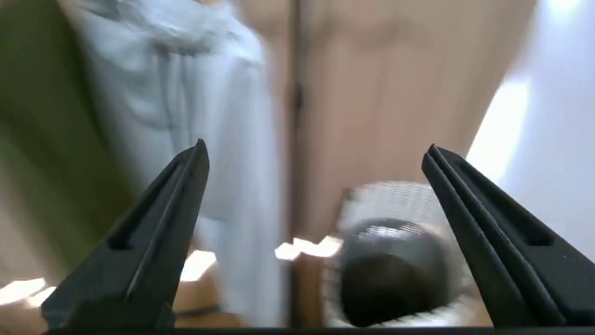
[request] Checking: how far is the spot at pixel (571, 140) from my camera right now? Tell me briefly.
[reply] Maybe 78 cm.
